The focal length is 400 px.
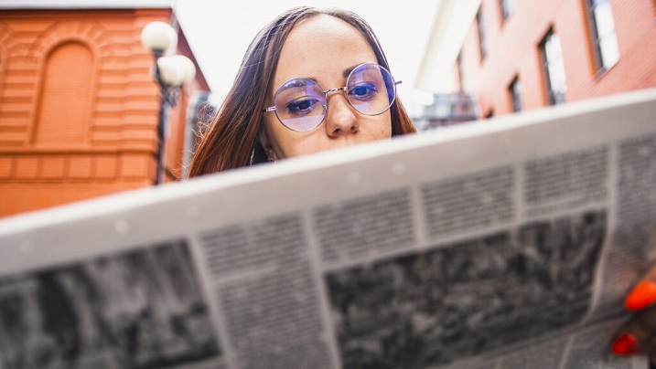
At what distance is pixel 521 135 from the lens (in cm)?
43

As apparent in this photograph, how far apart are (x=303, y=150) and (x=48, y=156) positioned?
7418mm

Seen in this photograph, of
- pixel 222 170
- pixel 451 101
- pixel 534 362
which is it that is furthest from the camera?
pixel 451 101

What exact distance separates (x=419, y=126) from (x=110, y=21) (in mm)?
6613

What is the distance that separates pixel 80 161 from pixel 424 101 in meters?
7.22

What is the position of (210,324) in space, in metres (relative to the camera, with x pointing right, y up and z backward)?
(-0.12, -0.15, -0.42)

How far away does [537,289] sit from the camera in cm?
48

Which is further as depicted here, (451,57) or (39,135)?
(451,57)

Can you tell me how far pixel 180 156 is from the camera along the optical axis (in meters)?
8.96

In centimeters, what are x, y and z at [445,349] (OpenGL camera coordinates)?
(14, -20, -49)

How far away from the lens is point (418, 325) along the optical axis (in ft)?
1.54

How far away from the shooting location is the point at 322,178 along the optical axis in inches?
15.7

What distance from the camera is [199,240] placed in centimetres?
39

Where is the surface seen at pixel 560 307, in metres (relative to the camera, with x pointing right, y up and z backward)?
(0.29, -0.15, -0.50)

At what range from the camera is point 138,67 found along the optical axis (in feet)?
24.1

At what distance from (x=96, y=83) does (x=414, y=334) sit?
8.16 meters

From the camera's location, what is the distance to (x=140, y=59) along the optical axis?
7.36 m

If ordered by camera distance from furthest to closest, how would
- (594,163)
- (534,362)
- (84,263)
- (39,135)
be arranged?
(39,135)
(534,362)
(594,163)
(84,263)

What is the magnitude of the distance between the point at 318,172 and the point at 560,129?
0.27 m

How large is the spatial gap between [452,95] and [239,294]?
10.4m

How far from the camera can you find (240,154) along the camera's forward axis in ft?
3.63

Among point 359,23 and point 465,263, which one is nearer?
point 465,263

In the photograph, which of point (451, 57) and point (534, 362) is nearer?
point (534, 362)
